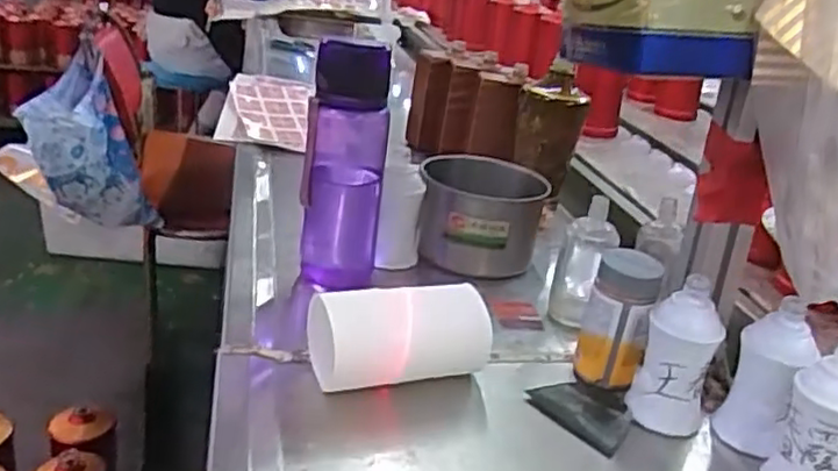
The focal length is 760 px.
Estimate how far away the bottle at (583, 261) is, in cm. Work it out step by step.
Endpoints: (609, 200), (551, 319)
True size ≈ 12.4 cm
Size in the image = sqrt((609 - 551)^2 + (319 - 200)^2) = 132 px
Distance from the camera = focal length * true size / size in the image = 760 * 12.4 / 132 = 71.4 cm
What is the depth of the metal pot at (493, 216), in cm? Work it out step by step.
Endpoints: (419, 214), (542, 214)
True size ≈ 13.4 cm
Size in the image = 542 - 419 = 123 px
Distance from the camera = focal length * true size / size in the image = 760 * 13.4 / 123 = 82.8 cm
